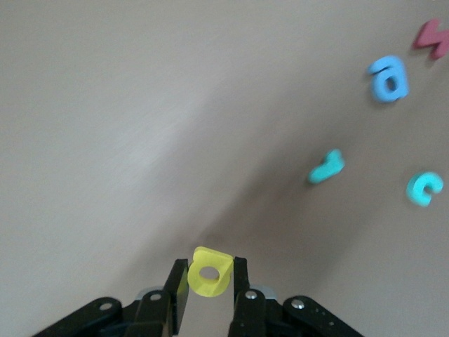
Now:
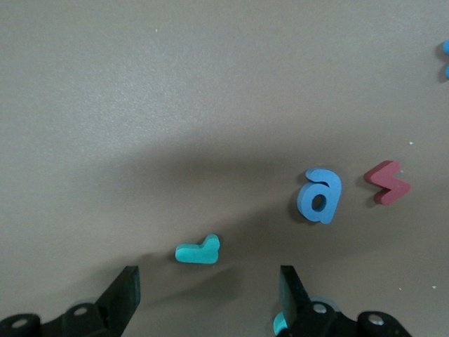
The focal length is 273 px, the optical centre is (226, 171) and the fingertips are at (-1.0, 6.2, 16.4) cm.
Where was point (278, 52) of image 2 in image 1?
out of view
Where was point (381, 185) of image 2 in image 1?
[431, 44]
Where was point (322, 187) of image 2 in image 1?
[386, 71]
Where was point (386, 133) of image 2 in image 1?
[412, 3]
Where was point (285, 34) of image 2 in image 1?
out of view
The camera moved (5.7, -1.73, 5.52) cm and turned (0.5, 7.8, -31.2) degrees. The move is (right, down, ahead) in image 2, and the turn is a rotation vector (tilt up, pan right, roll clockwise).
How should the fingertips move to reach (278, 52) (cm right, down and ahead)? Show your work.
Match in image 1: out of view, so can't triangulate
Depth ≈ 16.0 cm
Right of the camera = (x − centre x) × depth / focal length = (278 − 226) × 16.0 / 273 = 3.0 cm
Down from the camera = (y − centre y) × depth / focal length = (52 − 171) × 16.0 / 273 = -7.0 cm
From the fingertips = (right, down, depth) − fingertips = (3.0, -7.0, 16.0) − (-1.0, 6.2, 16.4) = (4.0, -13.2, -0.4) cm
Would closing now pinch that exact spot? no
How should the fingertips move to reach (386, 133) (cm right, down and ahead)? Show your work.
Match in image 1: (412, 3)
Lens distortion: small
With the camera's turn undone = (412, 3) rotated by (-0.5, -7.8, 31.2) degrees = (415, 121)
Parallax in x = 415 − 386 = 29 px
Pixels from centre = 415 − 226 = 189 px
Depth = (focal length × move right − pixels from centre × move ahead) / parallax = (273 × 5.7 − 189 × 5.52) / 29 = (1556.1 − 1043.28) / 29 = 512.82 / 29 = 17.7 cm
Right of the camera = (x − centre x) × depth / focal length = (386 − 226) × 17.7 / 273 = 10.4 cm
Down from the camera = (y − centre y) × depth / focal length = (133 − 171) × 17.7 / 273 = -2.5 cm
From the fingertips = (right, down, depth) − fingertips = (10.4, -2.5, 17.7) − (-1.0, 6.2, 16.4) = (11.4, -8.7, 1.3) cm
Would closing now pinch that exact spot? no
